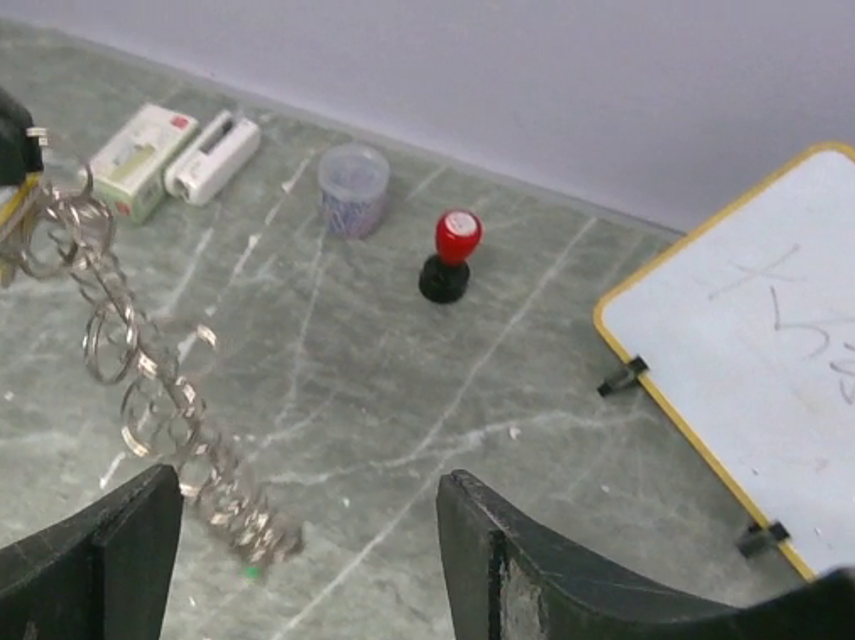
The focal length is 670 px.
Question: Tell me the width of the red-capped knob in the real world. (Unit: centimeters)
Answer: 3.3

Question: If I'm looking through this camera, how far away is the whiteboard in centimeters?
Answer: 48.3

